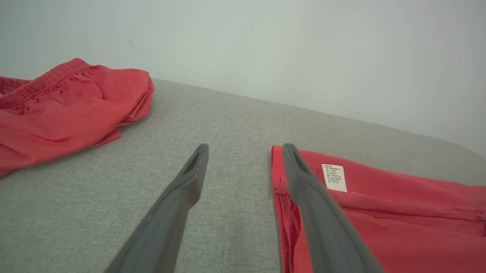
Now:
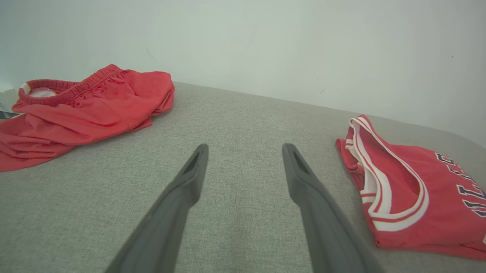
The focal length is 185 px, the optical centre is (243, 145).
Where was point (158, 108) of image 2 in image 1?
[128, 117]
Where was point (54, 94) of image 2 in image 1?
[1, 95]
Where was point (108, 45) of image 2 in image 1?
[85, 34]
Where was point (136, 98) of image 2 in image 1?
[101, 103]
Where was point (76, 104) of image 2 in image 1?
[26, 108]
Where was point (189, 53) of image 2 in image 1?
[177, 47]
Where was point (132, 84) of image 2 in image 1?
[100, 84]
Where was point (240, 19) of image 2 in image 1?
[236, 11]
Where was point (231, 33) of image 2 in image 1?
[225, 26]
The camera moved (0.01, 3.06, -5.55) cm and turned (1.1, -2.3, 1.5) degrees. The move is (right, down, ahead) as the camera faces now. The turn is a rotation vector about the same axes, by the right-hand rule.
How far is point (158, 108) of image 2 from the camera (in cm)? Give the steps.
Same point in image 1: (128, 117)
Lens distortion: small
With the camera's turn undone = (128, 117) rotated by (-1.1, 2.3, -1.5) degrees = (138, 124)
Disparity in x = 138 − 158 = -20 px
Pixels from centre = 138 − 243 = -105 px
Depth = (focal length × move right − pixels from centre × move ahead) / disparity = (185 × 0.01 − (-105) × (-5.55)) / (-20) = (1.85 − 582.75) / (-20) = -580.9 / (-20) = 29.0 cm
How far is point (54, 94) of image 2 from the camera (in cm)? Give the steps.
Same point in image 1: (1, 95)
Lens distortion: too large to triangulate
Depth by eye ≈ 27.0 cm
